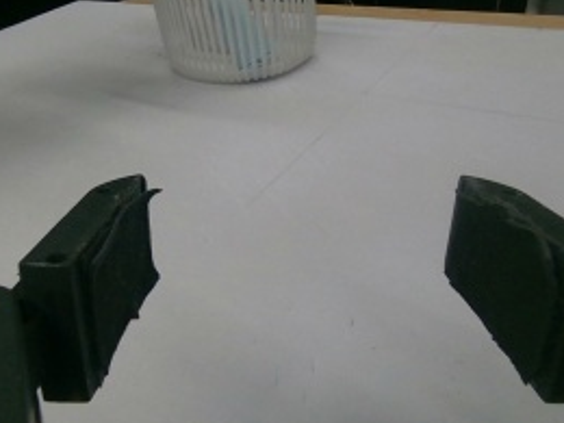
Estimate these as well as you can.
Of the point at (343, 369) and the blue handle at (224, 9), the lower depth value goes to the point at (343, 369).
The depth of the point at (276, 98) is 322 mm.
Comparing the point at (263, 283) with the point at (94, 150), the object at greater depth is the point at (94, 150).
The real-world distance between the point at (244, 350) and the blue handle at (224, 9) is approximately 232 mm.
